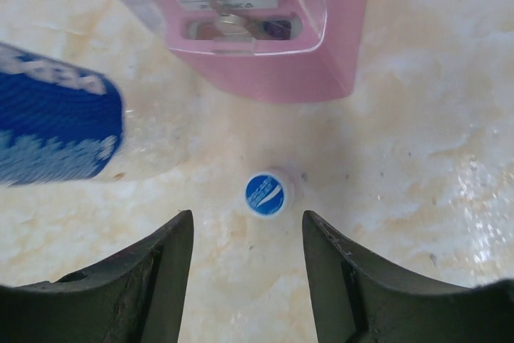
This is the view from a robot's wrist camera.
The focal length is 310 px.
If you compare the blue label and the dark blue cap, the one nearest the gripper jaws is the dark blue cap.
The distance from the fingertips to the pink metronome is 3 in.
